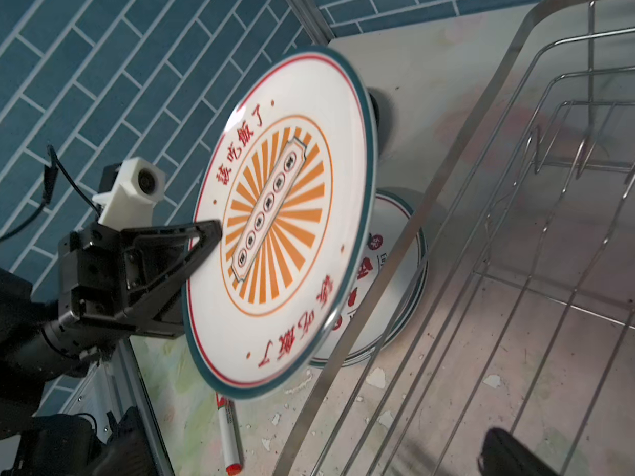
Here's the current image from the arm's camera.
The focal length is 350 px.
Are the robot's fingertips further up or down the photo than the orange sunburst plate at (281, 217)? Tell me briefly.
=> The robot's fingertips are further down in the photo.
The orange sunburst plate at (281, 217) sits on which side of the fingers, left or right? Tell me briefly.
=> I'd say left.
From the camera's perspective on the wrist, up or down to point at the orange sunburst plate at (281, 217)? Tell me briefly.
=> I'd say up.
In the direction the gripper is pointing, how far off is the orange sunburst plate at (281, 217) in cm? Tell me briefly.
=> Approximately 11.0 centimeters.
